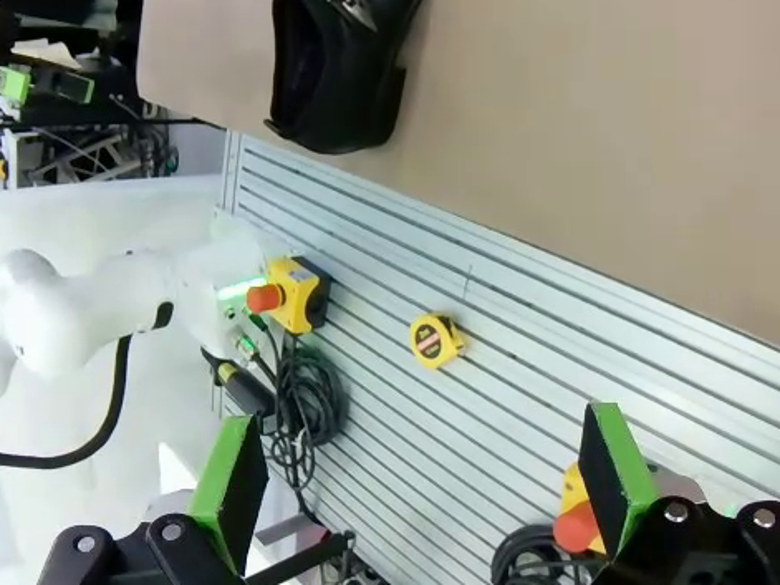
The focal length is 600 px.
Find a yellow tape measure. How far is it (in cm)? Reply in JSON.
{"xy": [436, 342], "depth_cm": 65.8}
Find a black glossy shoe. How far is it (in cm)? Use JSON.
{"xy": [343, 7], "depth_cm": 41.6}
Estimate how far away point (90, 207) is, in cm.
172.5
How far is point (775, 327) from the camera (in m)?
0.304
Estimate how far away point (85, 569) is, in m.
0.080
